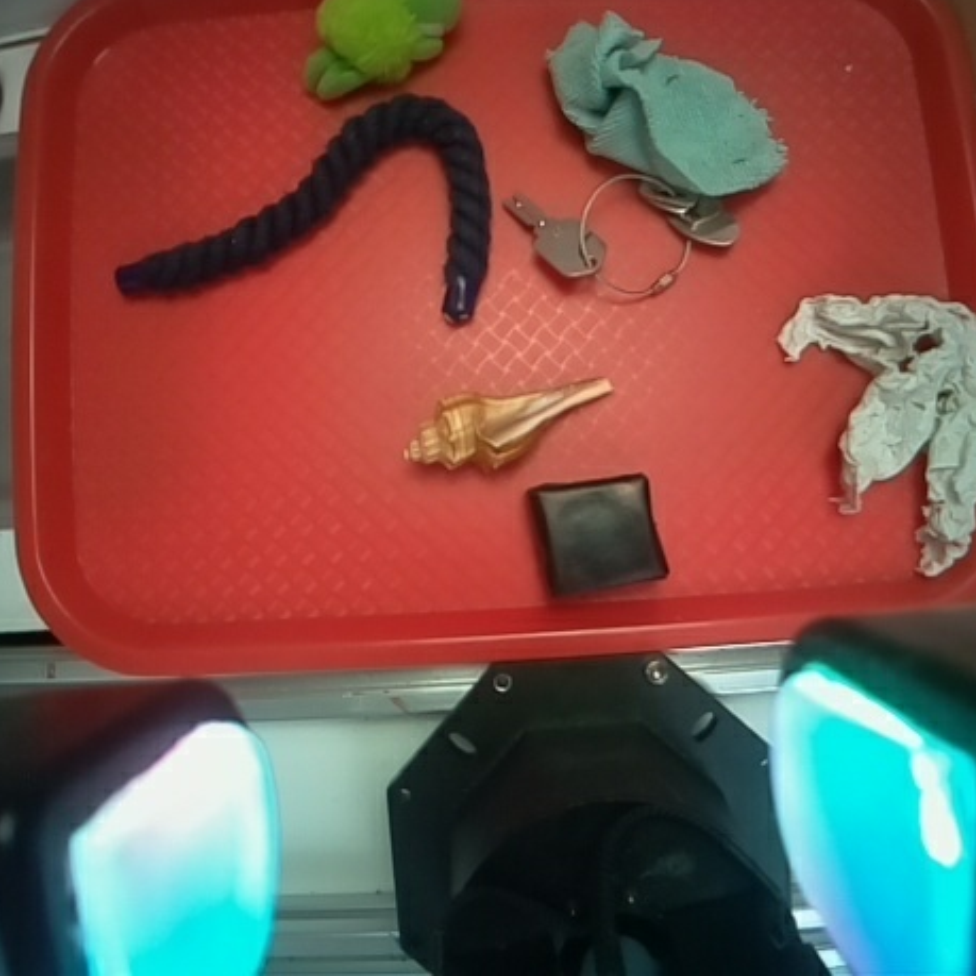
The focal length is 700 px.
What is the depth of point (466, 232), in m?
0.30
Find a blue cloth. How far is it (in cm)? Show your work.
Position in the image: (662, 109)
Endpoints: (550, 53), (772, 177)
Size in the image = √((772 − 550)² + (177 − 53)²) = 254 px
Real size ≈ 11.3 cm
Distance = focal length × real size / size in the image = 700 × 11.3 / 254 = 31.1 cm
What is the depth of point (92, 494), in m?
0.30
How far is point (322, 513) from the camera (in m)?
0.30
